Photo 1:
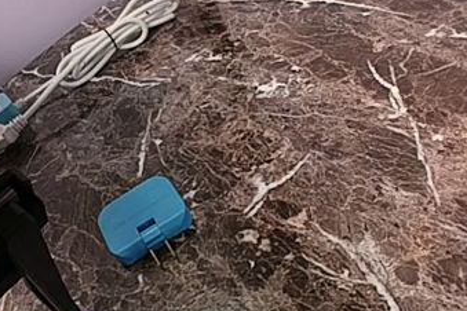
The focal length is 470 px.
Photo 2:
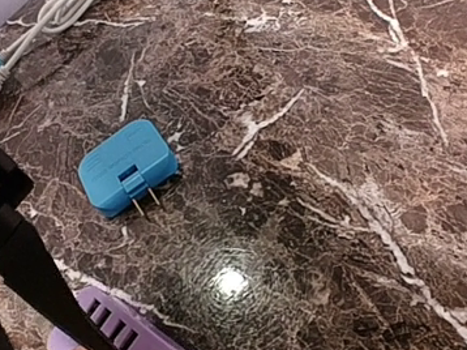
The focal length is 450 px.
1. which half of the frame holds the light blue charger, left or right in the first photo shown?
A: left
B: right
A
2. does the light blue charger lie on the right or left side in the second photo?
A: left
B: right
A
